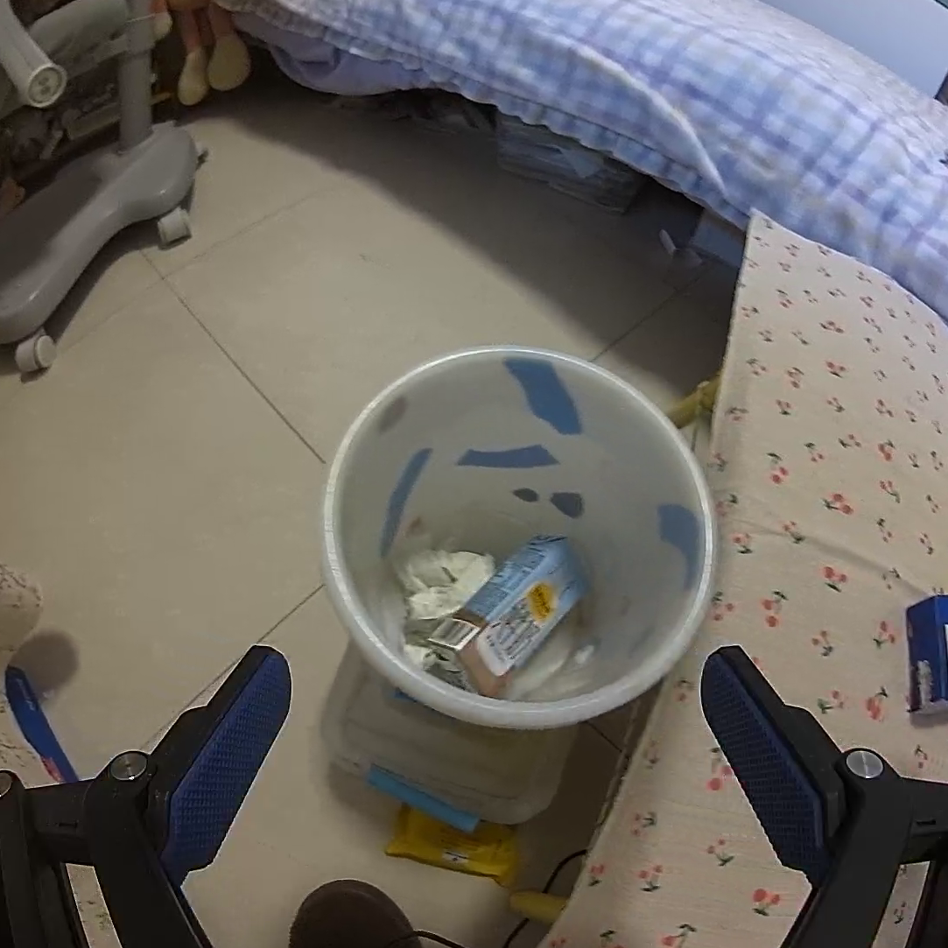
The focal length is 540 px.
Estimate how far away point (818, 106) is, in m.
0.36
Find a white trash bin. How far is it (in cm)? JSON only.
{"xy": [375, 437], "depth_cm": 25.3}
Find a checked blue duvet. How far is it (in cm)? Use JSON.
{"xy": [691, 88], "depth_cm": 42.0}
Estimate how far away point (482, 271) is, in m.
0.73
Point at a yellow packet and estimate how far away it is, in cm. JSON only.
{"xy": [453, 845], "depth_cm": 39.8}
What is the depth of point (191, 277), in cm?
67.7
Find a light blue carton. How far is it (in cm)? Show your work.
Position in the image: (524, 603)
Endpoints: (487, 583), (546, 640)
Apparent size = √((546 − 487)² + (640 − 583)²) = 82 px
Physical size ≈ 5.4 cm
Distance from the camera = focal length × physical size ÷ apparent size = 540 × 5.4 ÷ 82 = 35.6 cm
